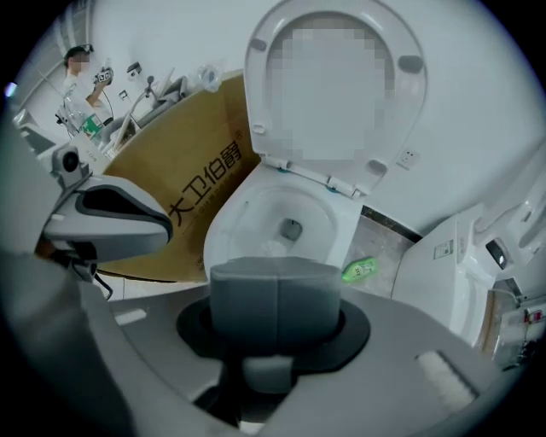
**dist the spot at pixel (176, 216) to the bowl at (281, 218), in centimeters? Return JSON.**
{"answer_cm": 37.2}

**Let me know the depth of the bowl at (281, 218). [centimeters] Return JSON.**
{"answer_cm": 51.7}

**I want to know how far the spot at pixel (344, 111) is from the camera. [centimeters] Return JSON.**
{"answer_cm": 19.0}

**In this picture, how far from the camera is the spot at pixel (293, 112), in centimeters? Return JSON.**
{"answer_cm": 24.4}

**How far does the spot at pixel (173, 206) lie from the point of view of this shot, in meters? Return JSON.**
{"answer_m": 0.316}

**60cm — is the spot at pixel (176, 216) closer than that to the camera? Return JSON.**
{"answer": true}

